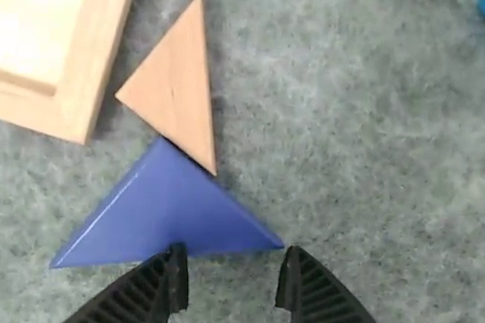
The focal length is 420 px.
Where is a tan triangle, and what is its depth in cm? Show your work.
Pixel: (167, 90)
Edge pixels: (117, 91), (209, 83)
Apparent span = √((209 - 117)² + (91 - 83)²) = 92 px
Physical span ≈ 2.4 cm
Depth = focal length · physical span / apparent span = 420 · 2.4 / 92 = 11.0 cm
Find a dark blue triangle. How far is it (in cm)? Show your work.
Pixel: (167, 202)
Edge pixels: (157, 139), (166, 246)
Apparent span = √((166 - 157)² + (246 - 139)²) = 107 px
Physical span ≈ 2.9 cm
Depth = focal length · physical span / apparent span = 420 · 2.9 / 107 = 11.4 cm
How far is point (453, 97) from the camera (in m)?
0.128
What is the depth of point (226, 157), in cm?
12.4
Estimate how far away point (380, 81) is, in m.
0.126
